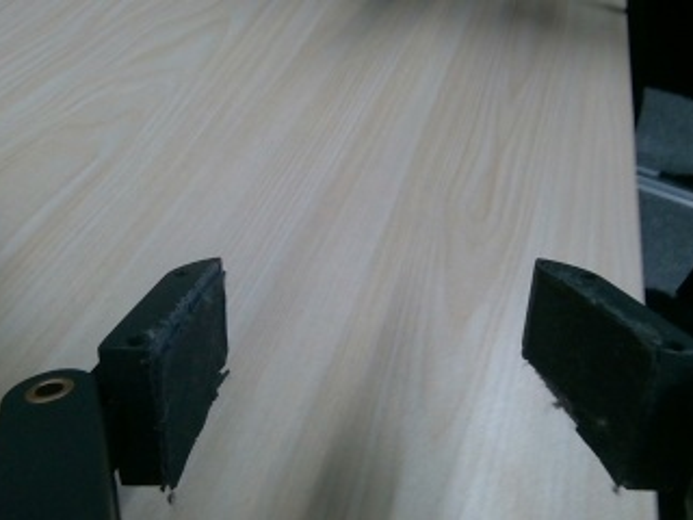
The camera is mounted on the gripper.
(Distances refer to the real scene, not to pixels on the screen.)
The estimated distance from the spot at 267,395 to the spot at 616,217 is 175 mm.
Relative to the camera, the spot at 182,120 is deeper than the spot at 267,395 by 69 mm.
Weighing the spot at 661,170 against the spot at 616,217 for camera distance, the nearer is the spot at 616,217.
